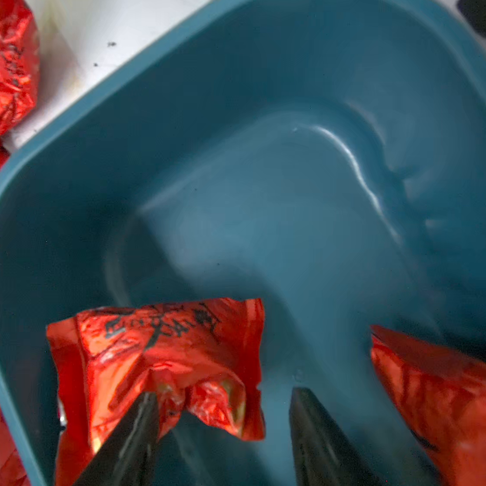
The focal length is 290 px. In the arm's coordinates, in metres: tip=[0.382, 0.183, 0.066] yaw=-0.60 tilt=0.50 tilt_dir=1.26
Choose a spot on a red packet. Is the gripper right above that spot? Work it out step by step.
Red packet: pixel (165, 359)
Where the gripper would land: (227, 388)
Offset right in the image ≈ -0.022 m
Offset up in the image ≈ 0.012 m
Image right, in the arm's axes = (cos(yaw), sin(yaw)) = (cos(-0.60), sin(-0.60)) = (0.825, -0.565)
Image up, in the arm's axes = (-sin(yaw), cos(yaw)) = (0.565, 0.825)
Move = offset right * image right + offset up * image up = -0.022 * (0.825, -0.565) + 0.012 * (0.565, 0.825) = (-0.011, 0.022) m
Goal = tip + move = (0.382, 0.183) + (-0.011, 0.022) = (0.371, 0.205) m
Length of the move = sqrt((-0.011)^2 + 0.022^2) = 0.025 m
Lined up (within 0.02 m)? 0.025 >= 0.02, so no
